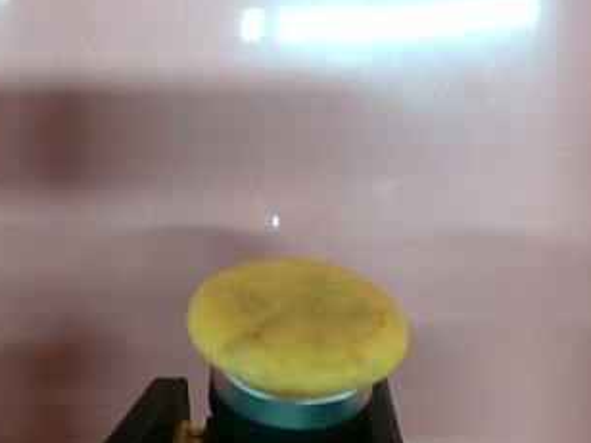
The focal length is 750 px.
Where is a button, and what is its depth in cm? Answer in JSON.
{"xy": [294, 348], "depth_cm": 12.2}
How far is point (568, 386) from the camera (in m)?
0.213
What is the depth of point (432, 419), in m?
0.213
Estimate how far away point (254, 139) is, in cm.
20.3
